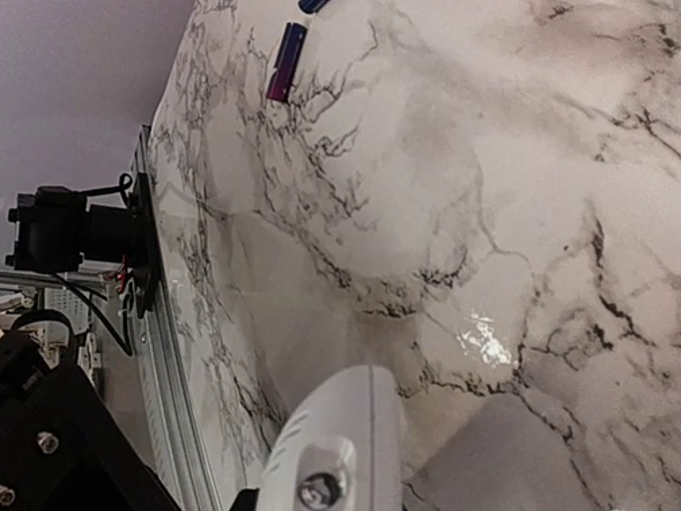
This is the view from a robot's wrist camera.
What's the distance from my viewpoint to the rail at (x=170, y=402)?
=> 35.0 cm
Can you tell how far point (x=587, y=96) is from the camera?
=> 10.0 cm
Which is the far one, point (x=87, y=31) or point (x=233, y=202)?
=> Point (x=87, y=31)
Given point (x=141, y=96) and point (x=200, y=426), return the one closer to the camera.
=> Point (x=200, y=426)
Given point (x=53, y=79) and point (x=280, y=127), return the one farther from the camera.
=> Point (x=53, y=79)
what's the real distance point (x=53, y=79) to the rail at (x=170, y=402)
=> 47.0 cm
